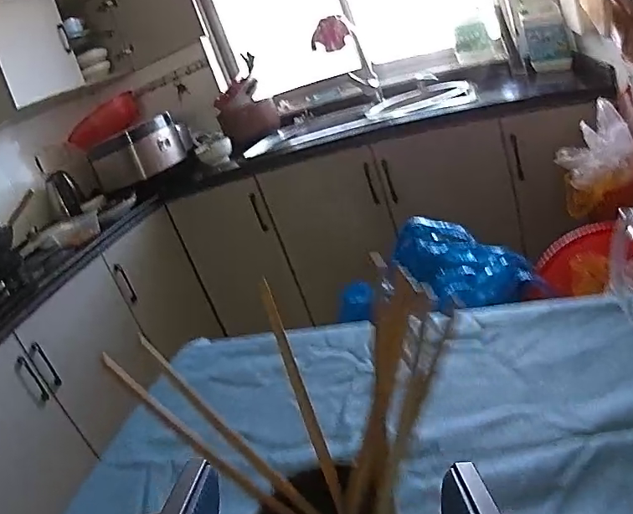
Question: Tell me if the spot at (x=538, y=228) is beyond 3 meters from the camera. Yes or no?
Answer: no

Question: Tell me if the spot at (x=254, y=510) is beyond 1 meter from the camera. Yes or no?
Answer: no

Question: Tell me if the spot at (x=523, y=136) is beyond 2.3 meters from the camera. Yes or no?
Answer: no

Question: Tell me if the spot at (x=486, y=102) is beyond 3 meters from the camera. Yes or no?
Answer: no

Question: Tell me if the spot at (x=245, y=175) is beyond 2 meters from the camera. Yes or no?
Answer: no

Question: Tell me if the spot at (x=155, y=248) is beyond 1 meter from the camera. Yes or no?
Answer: yes

